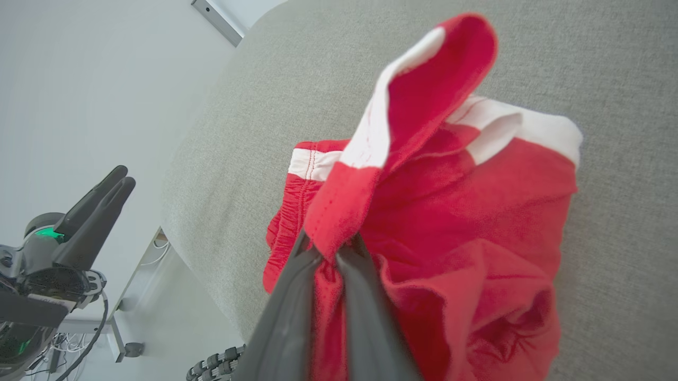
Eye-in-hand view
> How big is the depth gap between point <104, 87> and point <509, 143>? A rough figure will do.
About 57 cm.
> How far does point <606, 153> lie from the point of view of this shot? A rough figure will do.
Looks like 13 cm.
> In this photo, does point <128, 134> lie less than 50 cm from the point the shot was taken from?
No
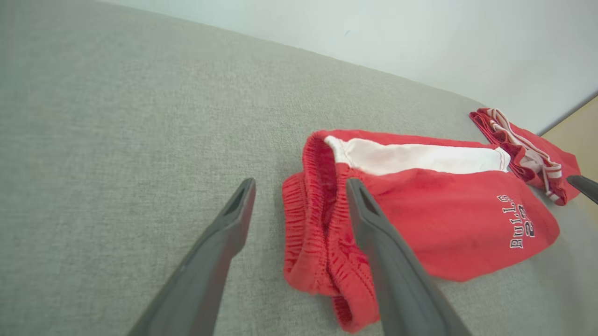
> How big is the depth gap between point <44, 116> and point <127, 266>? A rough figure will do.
About 3 cm.
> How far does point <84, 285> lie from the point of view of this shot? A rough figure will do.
Looks like 10 cm.
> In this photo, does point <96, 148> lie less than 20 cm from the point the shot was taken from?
Yes
